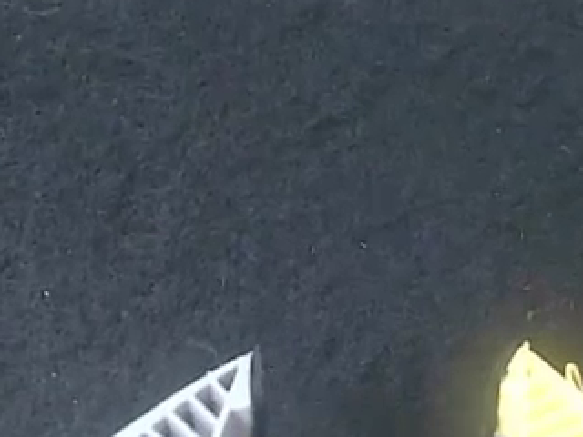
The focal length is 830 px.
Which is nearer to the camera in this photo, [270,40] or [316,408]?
[316,408]

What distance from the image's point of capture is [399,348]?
0.194m

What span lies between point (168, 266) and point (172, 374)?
2.9 cm

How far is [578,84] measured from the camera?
0.239 meters

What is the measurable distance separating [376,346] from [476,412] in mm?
28

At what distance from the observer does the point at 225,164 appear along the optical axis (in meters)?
0.225

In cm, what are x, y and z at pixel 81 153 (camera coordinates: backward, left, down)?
(-22.8, 5.6, -1.7)

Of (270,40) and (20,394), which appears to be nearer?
(20,394)

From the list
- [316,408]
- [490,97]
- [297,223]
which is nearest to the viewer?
[316,408]

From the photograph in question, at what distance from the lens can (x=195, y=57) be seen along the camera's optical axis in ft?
0.810

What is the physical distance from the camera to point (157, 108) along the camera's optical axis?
23.7 cm

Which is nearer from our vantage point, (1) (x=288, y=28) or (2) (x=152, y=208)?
(2) (x=152, y=208)

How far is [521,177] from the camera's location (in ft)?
0.726

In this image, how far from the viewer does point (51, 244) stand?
0.213 metres

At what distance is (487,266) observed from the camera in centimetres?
20.7

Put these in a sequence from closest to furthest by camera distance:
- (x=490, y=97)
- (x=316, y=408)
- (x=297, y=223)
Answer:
1. (x=316, y=408)
2. (x=297, y=223)
3. (x=490, y=97)

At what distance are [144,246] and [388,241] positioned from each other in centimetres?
6.2

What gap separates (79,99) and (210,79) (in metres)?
0.037

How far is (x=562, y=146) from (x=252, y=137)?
0.086 m

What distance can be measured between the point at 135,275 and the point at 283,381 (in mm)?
46

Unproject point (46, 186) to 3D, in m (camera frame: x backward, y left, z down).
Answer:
(-0.223, 0.064, -0.008)

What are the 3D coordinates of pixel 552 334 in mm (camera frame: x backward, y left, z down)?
(-195, -63, 28)

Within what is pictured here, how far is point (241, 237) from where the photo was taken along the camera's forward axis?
0.212 meters
